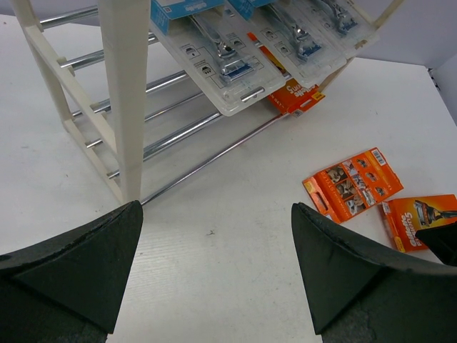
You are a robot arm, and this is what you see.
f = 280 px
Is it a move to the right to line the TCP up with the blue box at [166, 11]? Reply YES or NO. NO
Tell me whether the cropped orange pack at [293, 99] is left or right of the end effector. right
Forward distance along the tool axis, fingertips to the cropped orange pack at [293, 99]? 35.9 cm
